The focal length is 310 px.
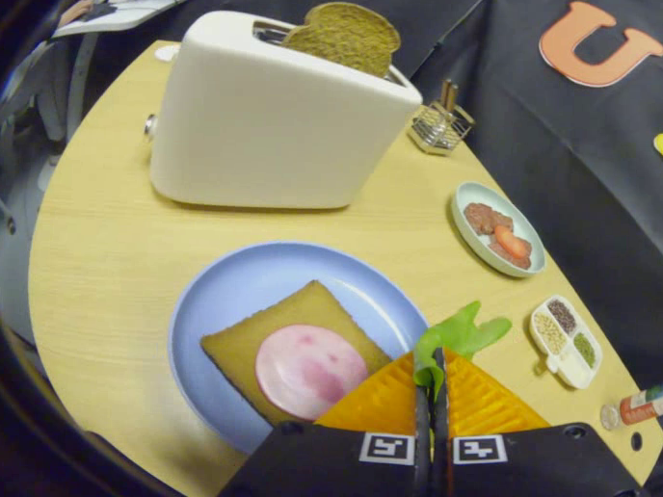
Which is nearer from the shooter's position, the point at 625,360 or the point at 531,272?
the point at 531,272

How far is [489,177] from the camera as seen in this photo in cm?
63.3

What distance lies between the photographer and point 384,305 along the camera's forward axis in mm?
274

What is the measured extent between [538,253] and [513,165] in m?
0.373

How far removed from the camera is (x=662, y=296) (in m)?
0.368

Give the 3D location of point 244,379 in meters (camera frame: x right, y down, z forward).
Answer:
(-0.064, 0.094, 0.176)

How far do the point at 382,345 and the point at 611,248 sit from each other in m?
0.611

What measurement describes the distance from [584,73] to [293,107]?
78.6 cm

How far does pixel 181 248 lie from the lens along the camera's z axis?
253 millimetres

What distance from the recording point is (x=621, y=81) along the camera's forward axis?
0.382 m

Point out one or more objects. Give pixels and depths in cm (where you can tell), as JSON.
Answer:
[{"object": "blue plate", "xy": [242, 288], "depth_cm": 24.0}, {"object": "small oval tray", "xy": [499, 229], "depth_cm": 43.8}, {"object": "toaster", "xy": [272, 120], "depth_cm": 21.4}, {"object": "small divided seasoning dish", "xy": [566, 340], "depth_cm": 33.5}, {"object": "leafy greens", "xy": [457, 336]}]

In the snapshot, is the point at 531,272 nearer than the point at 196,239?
No

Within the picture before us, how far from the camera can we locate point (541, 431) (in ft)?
0.185

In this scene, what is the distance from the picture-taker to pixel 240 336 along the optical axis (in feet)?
0.637

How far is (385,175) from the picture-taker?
1.546 ft

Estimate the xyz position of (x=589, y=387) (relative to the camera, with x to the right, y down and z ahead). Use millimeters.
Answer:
(351, 267, 301)

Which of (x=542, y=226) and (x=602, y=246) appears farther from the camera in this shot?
(x=542, y=226)

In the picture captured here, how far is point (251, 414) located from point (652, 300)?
76.2cm
